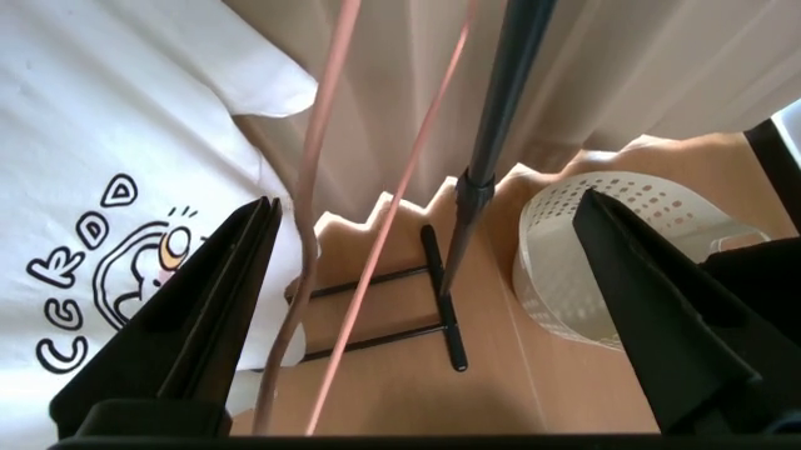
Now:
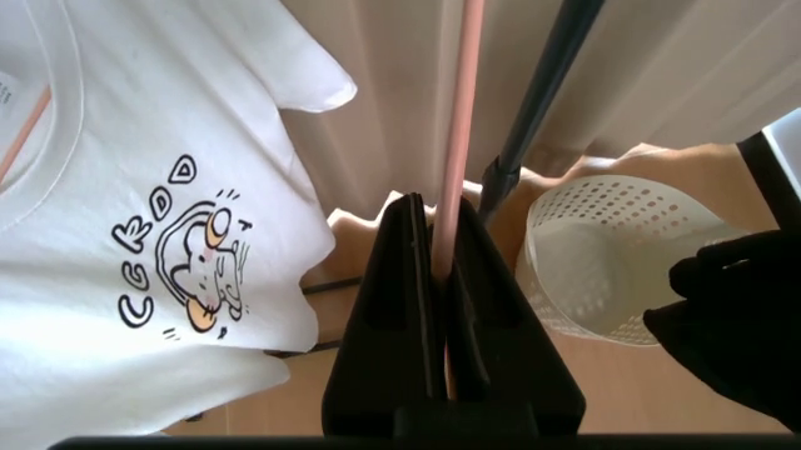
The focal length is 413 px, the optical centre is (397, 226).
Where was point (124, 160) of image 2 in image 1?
[38, 187]
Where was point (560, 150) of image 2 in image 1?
[555, 145]
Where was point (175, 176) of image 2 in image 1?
[110, 199]
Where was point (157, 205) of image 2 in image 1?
[88, 232]
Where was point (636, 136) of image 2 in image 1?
[636, 128]
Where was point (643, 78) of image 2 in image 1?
[641, 68]
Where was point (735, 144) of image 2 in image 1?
[742, 132]
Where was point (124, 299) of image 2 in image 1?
[45, 343]
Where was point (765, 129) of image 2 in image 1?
[774, 116]
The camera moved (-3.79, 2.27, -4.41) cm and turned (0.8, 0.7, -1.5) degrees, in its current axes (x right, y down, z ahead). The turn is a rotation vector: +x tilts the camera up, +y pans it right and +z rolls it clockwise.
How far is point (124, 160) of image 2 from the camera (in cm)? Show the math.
Match in image 1: (38, 187)
Lens distortion: small
Corrected for the turn = (38, 187) rotated by (-0.8, -0.7, 1.5) degrees = (31, 183)
Shift in x = 31 - 124 = -93 px
Pixels from centre = 31 - 397 = -366 px
Depth = (focal length × move right - pixels from centre × move ahead) / shift = (413 × (-3.79) - (-366) × (-4.41)) / (-93) = (-1565.27 - 1614.06) / (-93) = -3179.33 / (-93) = 34.2 cm
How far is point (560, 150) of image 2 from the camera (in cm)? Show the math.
Match in image 1: (555, 145)
Lens distortion: small
Corrected for the turn = (555, 145) rotated by (-0.8, -0.7, 1.5) degrees = (551, 155)
Shift in x = 551 - 560 = -9 px, too small to triangulate
Depth by eye ≈ 115.3 cm
